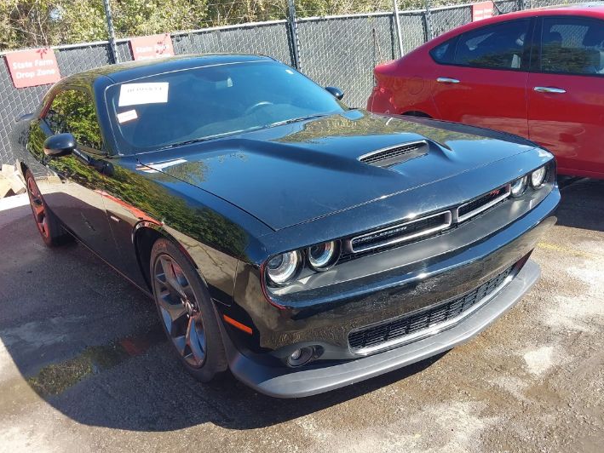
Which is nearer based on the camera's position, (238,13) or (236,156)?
(236,156)

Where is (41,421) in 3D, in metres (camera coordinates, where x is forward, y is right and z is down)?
(3.07, -1.31, 0.98)

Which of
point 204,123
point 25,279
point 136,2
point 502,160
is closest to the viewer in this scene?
point 502,160

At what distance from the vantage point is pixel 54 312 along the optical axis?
4.31 metres

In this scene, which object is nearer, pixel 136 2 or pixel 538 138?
pixel 538 138

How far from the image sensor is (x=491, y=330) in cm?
352

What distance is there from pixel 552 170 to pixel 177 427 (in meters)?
2.46

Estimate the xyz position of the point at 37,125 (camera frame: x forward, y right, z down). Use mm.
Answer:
(5252, -2270, -865)

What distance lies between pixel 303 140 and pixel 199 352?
126cm

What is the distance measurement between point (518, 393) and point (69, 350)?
2.59 metres

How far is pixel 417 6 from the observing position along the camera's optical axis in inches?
653

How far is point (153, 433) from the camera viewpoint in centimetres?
288

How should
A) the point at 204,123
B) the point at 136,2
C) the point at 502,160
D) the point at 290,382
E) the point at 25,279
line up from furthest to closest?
the point at 136,2
the point at 25,279
the point at 204,123
the point at 502,160
the point at 290,382

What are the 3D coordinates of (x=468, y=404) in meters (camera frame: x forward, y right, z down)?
(2.88, 0.78, 0.83)

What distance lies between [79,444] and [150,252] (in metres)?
1.06

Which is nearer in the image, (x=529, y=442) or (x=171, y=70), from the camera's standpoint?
(x=529, y=442)

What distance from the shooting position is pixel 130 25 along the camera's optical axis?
12.2 meters

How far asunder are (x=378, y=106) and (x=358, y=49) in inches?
216

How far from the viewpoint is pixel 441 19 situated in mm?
12596

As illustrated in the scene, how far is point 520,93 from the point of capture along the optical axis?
5267 mm

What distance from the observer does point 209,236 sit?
2643mm

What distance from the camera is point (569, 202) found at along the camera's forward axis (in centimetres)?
552

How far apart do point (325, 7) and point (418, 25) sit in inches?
102
